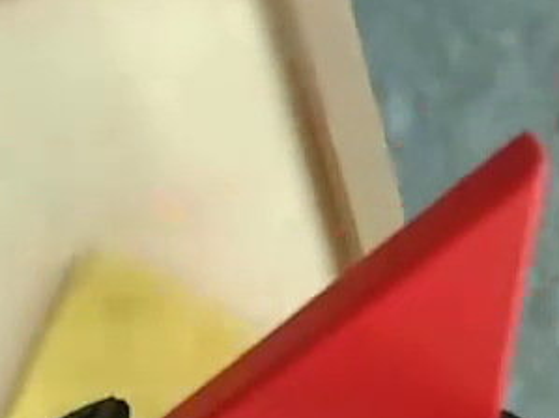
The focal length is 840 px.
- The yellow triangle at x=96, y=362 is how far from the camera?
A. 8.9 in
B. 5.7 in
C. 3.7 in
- B
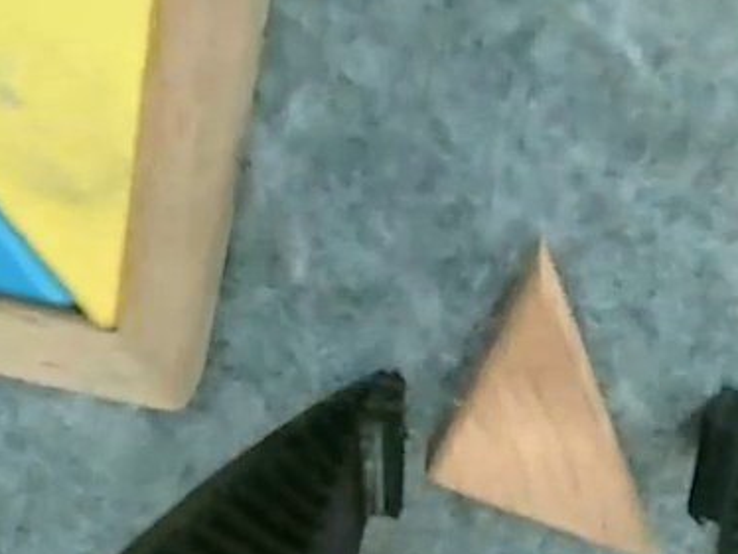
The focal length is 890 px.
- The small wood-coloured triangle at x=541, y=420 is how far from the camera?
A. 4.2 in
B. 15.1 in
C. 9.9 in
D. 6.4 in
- A
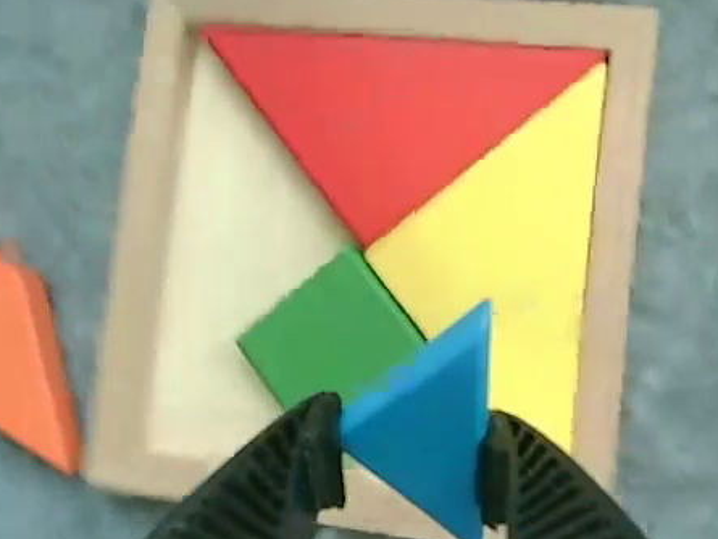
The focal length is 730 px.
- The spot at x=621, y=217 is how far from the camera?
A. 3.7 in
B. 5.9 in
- B
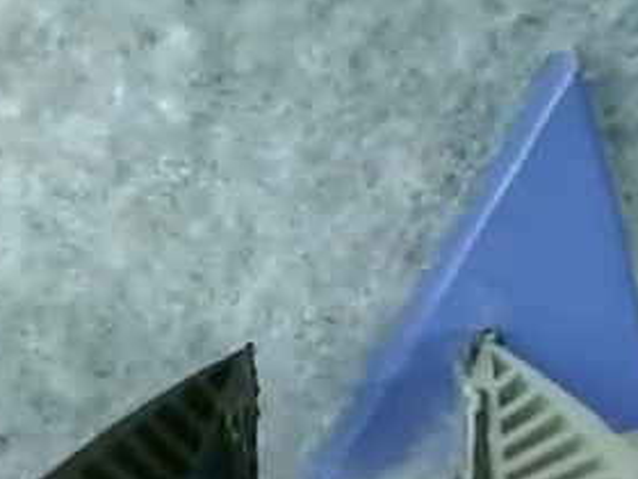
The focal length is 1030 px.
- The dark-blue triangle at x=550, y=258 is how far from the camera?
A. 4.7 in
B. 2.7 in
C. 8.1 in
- A
